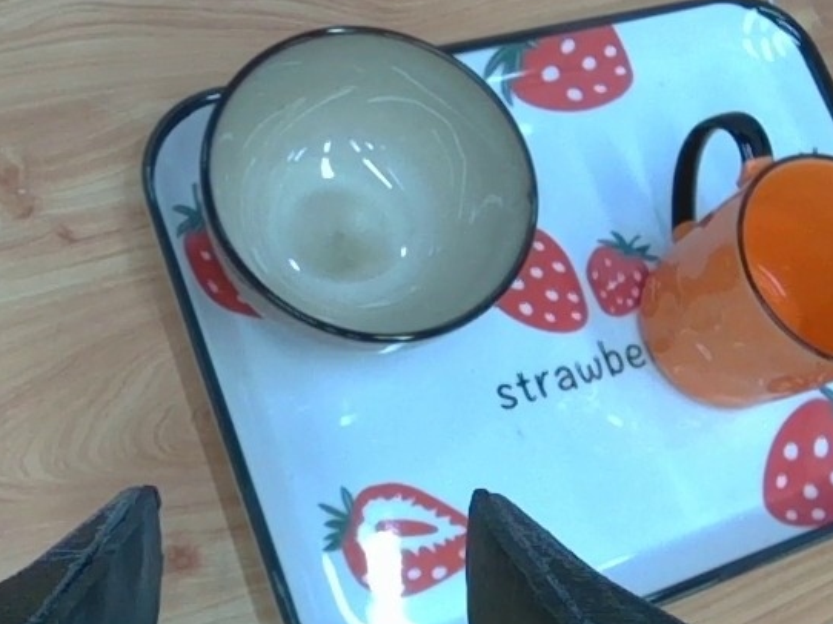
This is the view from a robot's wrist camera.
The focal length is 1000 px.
Which side of the photo is the orange mug on, right or left?
Right
Were the orange mug exchanged with an item placed at the very middle of the picture, in which direction, right or left, would the orange mug be carried?
Left
